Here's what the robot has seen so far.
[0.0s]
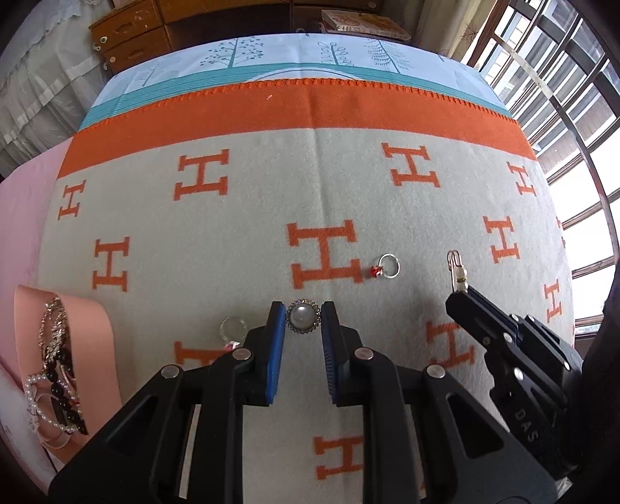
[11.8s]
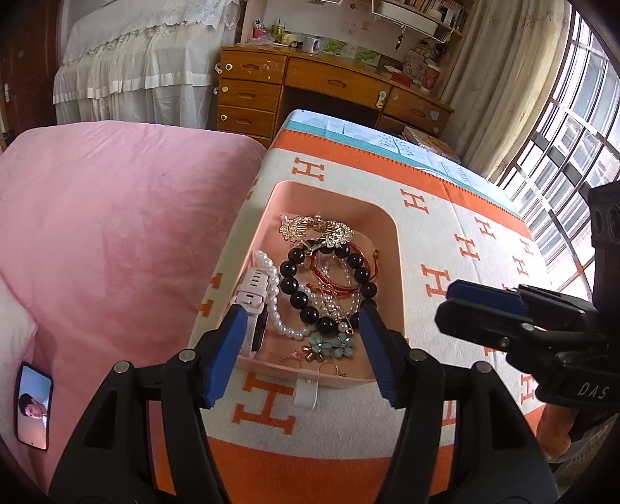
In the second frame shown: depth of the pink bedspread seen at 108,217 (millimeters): 364
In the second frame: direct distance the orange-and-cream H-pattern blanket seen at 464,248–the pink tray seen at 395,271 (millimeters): 201
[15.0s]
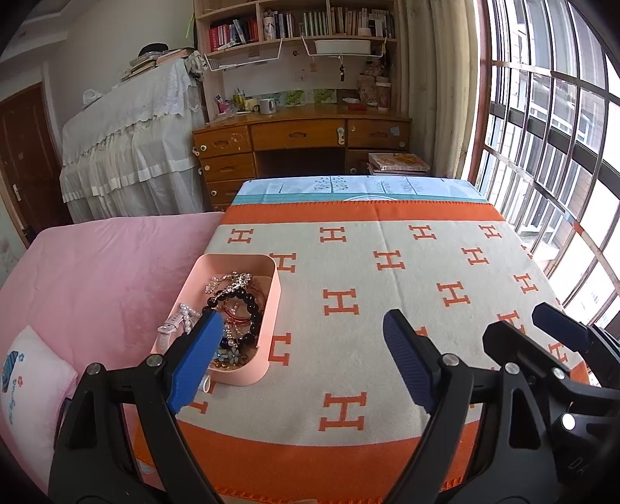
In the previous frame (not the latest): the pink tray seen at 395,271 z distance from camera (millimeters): 205
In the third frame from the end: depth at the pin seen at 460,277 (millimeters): 133
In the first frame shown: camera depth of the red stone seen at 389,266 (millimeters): 162
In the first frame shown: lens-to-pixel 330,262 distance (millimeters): 161
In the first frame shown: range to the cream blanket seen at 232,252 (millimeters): 160
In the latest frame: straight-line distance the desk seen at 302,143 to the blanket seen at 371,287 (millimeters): 1047
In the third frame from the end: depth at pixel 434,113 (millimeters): 213
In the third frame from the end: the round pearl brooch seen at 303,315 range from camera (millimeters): 120
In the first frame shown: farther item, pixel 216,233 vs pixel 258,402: pixel 216,233
